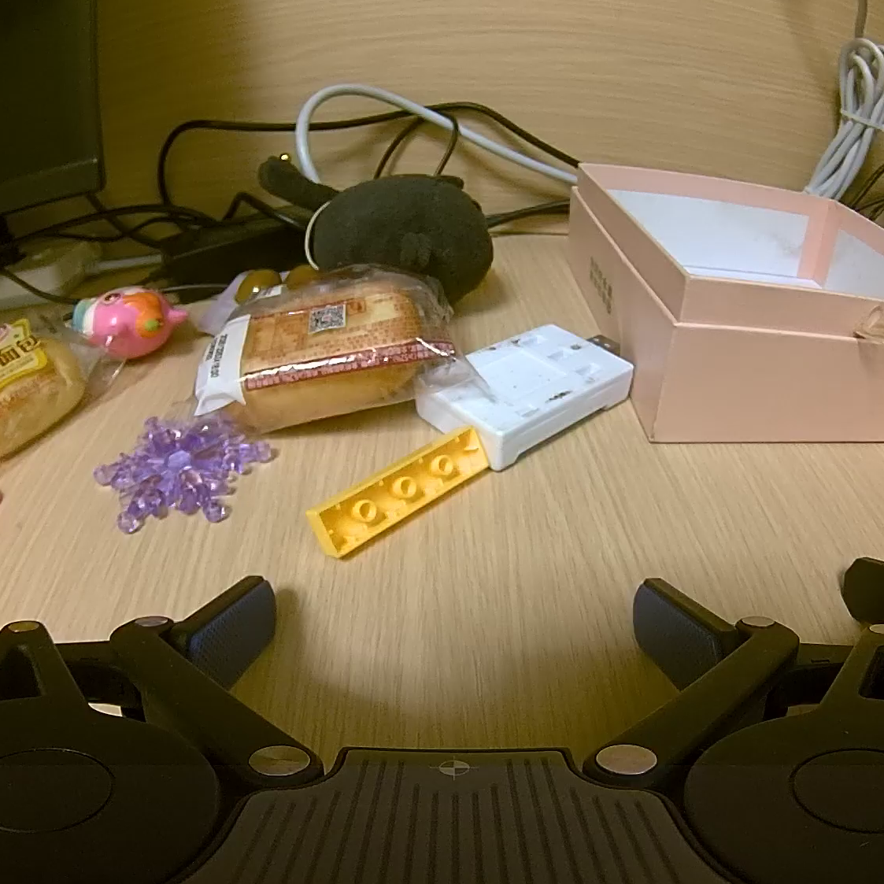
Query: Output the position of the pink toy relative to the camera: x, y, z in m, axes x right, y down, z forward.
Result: [-0.155, -0.064, 0.259]
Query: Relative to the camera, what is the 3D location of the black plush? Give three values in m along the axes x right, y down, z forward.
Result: [-0.021, -0.101, 0.259]
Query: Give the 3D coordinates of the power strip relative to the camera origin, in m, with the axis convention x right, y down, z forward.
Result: [-0.337, -0.125, 0.344]
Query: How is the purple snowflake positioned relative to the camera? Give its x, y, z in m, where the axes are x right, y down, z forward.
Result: [-0.106, 0.007, 0.218]
